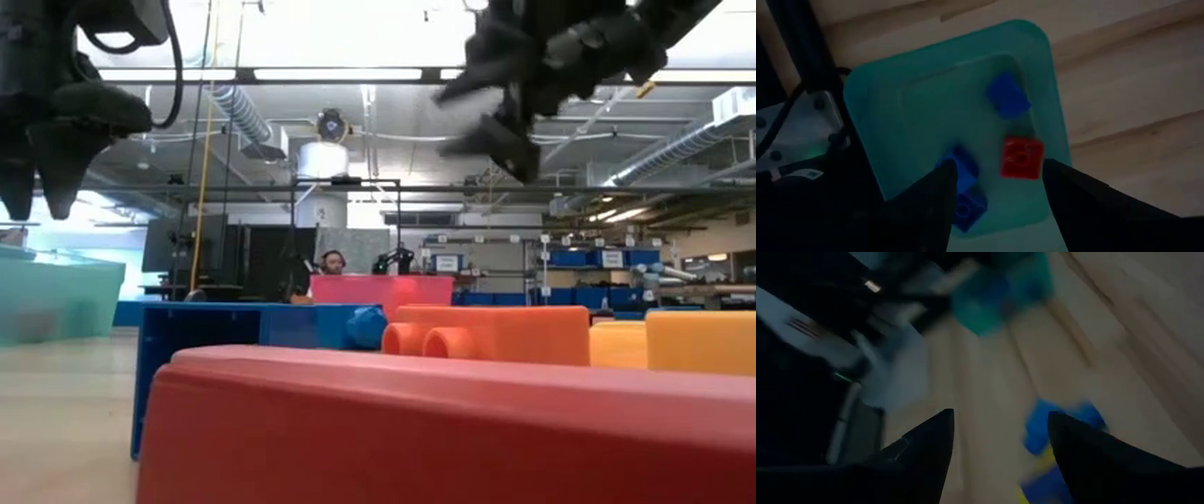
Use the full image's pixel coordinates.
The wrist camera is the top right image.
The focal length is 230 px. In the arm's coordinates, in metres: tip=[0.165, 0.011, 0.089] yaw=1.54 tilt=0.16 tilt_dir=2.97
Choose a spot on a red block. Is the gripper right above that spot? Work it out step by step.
Red block: pixel (1022, 158)
Going straight down, the gripper lands at: (990, 128)
Offset right in the image ≈ 0.026 m
Offset up in the image ≈ -0.021 m
Image right, in the arm's axes = (cos(yaw), sin(yaw)) = (cos(1.54), sin(1.54)) = (0.031, 1.000)
Image up, in the arm's axes = (-sin(yaw), cos(yaw)) = (-1.000, 0.031)
Move = offset right × image right + offset up × image up = 0.026 × (0.031, 1.000) + (-0.021) × (-1.000, 0.031) = (0.022, 0.025) m
Target = tip + move = (0.165, 0.011) + (0.022, 0.025) = (0.187, 0.036) m
Distance to move = √(0.022² + 0.025²) = 0.033 m
Lined up (within 0.02 m)? 0.033 ≥ 0.02, so no
